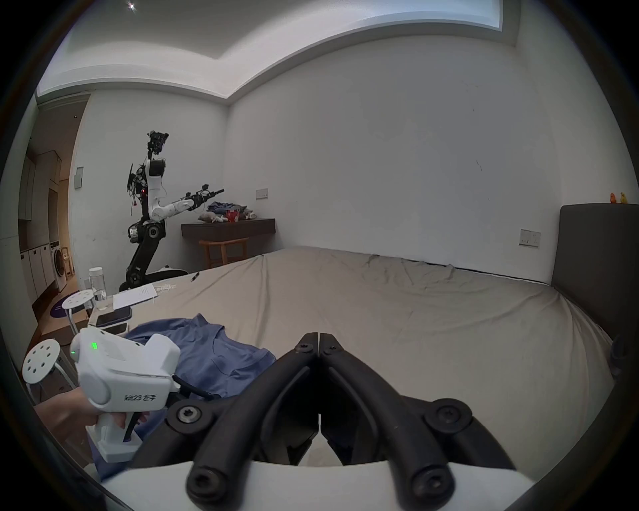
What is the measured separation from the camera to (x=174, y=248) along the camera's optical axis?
5.577 feet

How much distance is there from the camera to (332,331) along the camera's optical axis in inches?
17.99

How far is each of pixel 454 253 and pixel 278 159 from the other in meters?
1.600

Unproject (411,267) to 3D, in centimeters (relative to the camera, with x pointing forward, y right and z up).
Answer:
(97.2, 51.2, -6.7)

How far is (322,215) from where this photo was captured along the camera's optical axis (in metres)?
1.436

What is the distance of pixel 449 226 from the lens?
95.6 centimetres

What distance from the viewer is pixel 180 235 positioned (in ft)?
5.719

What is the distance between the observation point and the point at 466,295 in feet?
1.974

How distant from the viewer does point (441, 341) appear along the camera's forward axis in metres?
0.377

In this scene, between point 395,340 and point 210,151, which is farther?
point 210,151

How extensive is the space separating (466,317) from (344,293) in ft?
1.431

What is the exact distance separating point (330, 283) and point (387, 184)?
0.778m

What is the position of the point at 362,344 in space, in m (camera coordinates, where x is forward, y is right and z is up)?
(0.406, 0.102, -0.207)

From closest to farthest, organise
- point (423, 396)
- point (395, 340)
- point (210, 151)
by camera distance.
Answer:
point (423, 396)
point (395, 340)
point (210, 151)

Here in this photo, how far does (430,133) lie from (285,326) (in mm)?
1304

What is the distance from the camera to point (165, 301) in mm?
537

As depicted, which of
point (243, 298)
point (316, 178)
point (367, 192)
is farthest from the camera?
point (316, 178)

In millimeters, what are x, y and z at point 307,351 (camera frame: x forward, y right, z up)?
(86, -6, -47)

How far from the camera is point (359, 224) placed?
1.283 metres

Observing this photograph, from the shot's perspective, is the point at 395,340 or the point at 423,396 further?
the point at 395,340

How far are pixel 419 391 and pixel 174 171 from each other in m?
2.494

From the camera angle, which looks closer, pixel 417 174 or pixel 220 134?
pixel 417 174

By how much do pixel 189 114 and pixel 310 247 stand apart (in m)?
2.183
